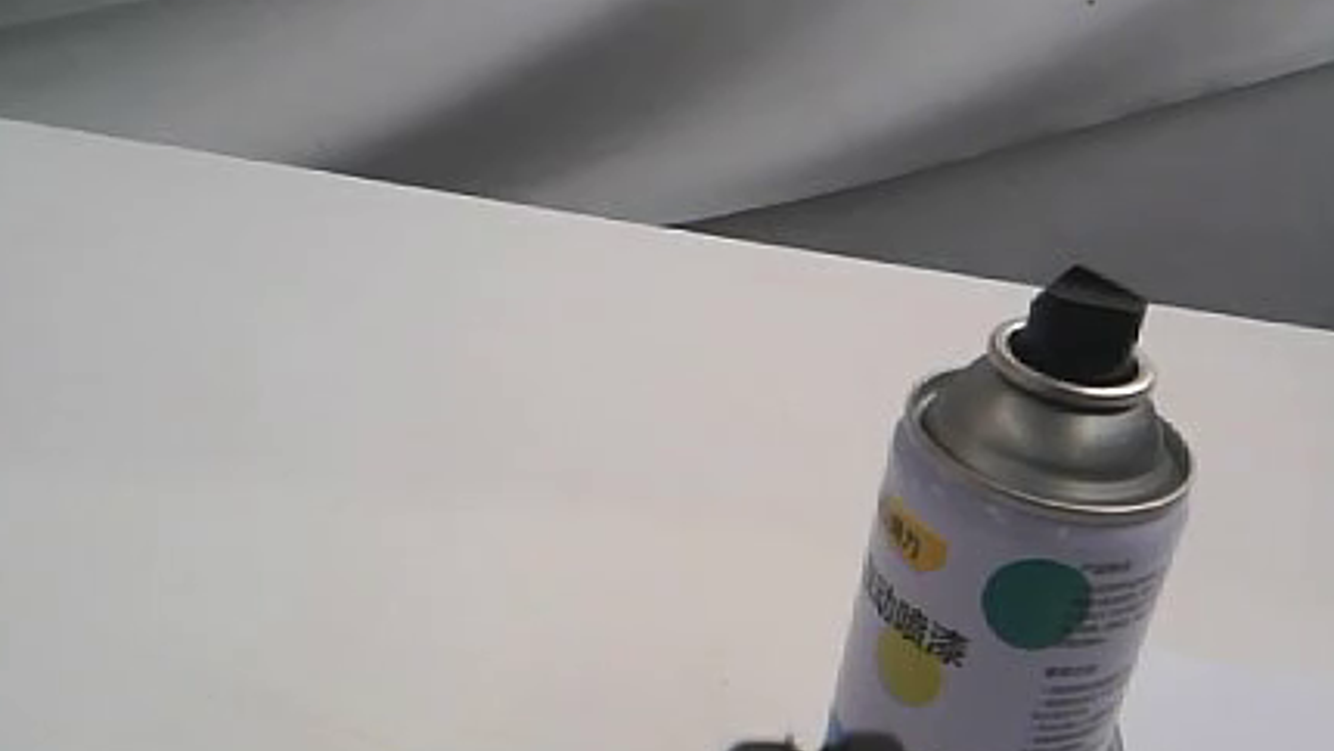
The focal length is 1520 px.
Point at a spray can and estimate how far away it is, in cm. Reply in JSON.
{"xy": [1034, 494], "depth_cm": 23.1}
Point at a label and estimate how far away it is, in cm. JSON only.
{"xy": [1000, 619], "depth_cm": 23.8}
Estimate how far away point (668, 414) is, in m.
0.54
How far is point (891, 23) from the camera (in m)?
0.82
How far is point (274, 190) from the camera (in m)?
0.64
